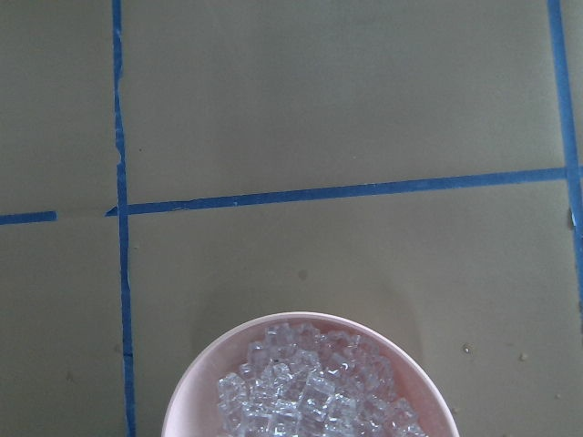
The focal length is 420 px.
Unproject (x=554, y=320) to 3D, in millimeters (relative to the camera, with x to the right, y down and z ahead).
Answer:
(217, 86, 349)

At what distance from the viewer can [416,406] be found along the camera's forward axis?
32.2 centimetres

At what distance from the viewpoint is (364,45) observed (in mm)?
384

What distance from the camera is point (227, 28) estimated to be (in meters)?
0.405

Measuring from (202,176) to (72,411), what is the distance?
0.264 m

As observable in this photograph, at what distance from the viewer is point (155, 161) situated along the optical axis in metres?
0.410

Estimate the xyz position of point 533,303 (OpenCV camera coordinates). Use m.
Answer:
(0.202, 0.073, 0.352)

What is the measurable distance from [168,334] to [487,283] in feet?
0.956

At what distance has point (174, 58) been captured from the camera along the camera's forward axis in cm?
41.2

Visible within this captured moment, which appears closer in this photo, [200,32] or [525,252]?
[525,252]

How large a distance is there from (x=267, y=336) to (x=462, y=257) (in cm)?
17.9

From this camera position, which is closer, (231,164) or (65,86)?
(231,164)

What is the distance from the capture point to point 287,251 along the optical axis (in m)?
0.386

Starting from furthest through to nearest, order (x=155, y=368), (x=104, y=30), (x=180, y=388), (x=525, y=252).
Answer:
(x=104, y=30) → (x=155, y=368) → (x=525, y=252) → (x=180, y=388)

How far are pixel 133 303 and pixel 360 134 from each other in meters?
0.268

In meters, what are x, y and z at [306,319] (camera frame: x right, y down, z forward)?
(0.009, 0.069, 0.285)

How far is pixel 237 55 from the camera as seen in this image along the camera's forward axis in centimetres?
40.2

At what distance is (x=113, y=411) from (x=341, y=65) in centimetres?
39.3

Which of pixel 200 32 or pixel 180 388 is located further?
pixel 200 32

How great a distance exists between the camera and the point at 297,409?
0.326 m

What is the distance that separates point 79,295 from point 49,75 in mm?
228

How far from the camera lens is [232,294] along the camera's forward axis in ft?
1.285

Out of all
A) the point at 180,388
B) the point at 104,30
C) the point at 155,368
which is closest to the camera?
the point at 180,388
